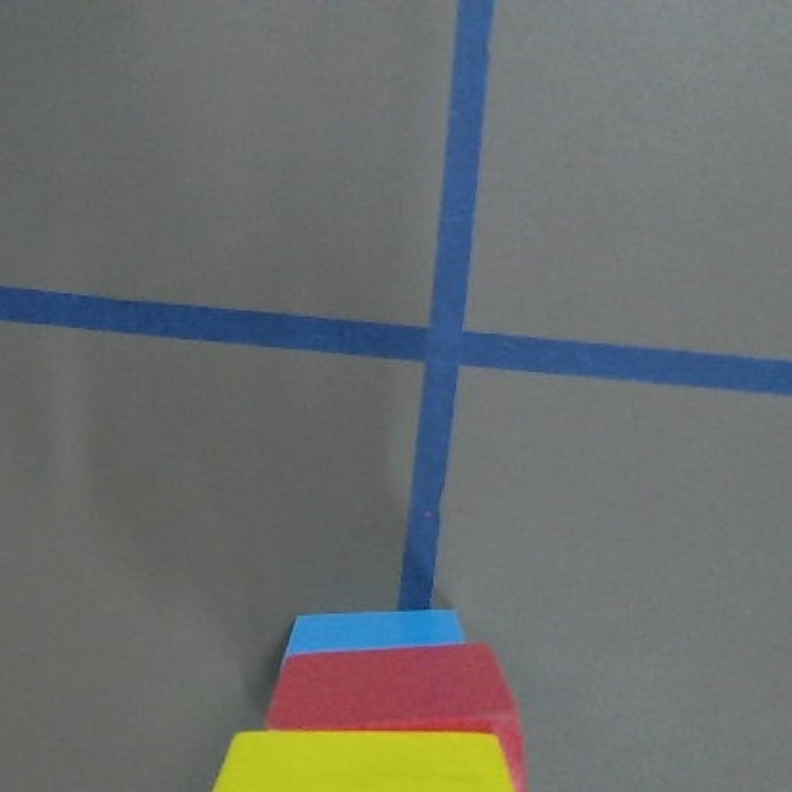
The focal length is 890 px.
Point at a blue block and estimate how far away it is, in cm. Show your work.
Pixel: (386, 628)
Endpoints: (292, 636), (457, 623)
Size in the image = √((457 - 292)² + (636 - 623)²) = 166 px
Real size ≈ 4.8 cm
Distance = focal length · real size / size in the image = 890 · 4.8 / 166 = 25.7 cm
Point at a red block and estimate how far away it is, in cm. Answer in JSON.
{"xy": [470, 691], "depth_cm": 19.8}
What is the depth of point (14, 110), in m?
0.26
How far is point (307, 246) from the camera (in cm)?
26.0
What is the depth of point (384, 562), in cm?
27.1
